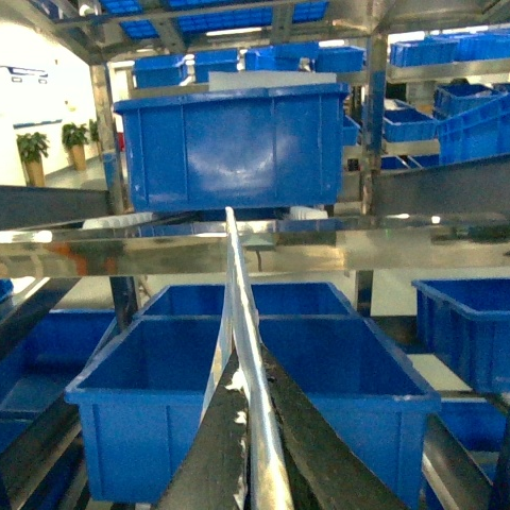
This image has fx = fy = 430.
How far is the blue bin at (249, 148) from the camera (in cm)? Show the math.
Actual size ≈ 32.5 cm
Endpoints: (126, 157), (341, 143)
Apparent size = √((341 - 126)² + (157 - 143)²) = 215 px
Distance = focal length × actual size / apparent size = 430 × 32.5 / 215 = 65.0 cm
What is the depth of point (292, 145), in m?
0.631
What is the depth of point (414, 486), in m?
0.528
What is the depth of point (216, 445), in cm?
6.7
